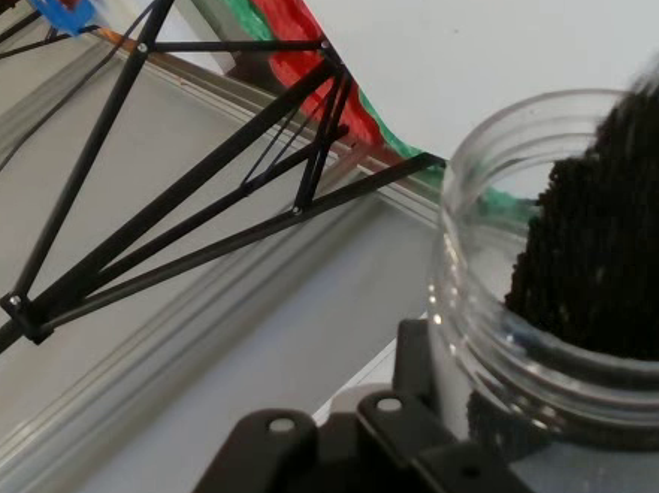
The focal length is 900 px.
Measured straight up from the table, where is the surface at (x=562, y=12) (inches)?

The surface at (x=562, y=12) is 0.0 inches above the table.

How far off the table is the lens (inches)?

The camera is 9.4 inches above the table.

